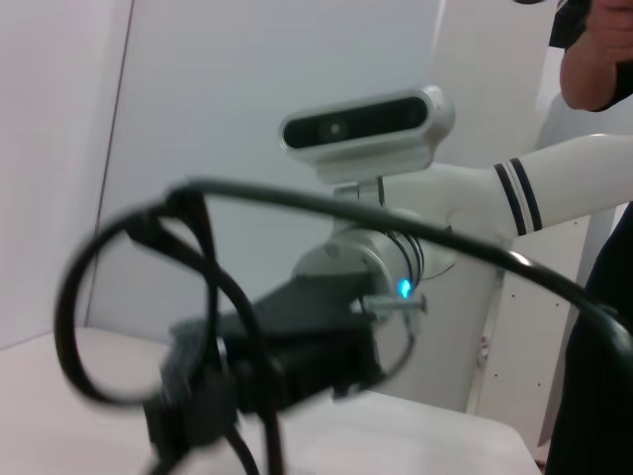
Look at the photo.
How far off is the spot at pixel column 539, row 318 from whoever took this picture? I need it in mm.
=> 1771
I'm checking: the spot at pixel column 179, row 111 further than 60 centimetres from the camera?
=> Yes
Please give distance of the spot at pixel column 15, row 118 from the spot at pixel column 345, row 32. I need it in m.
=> 0.391
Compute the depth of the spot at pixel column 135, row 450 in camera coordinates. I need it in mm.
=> 500
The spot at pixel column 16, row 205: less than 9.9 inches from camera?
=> No
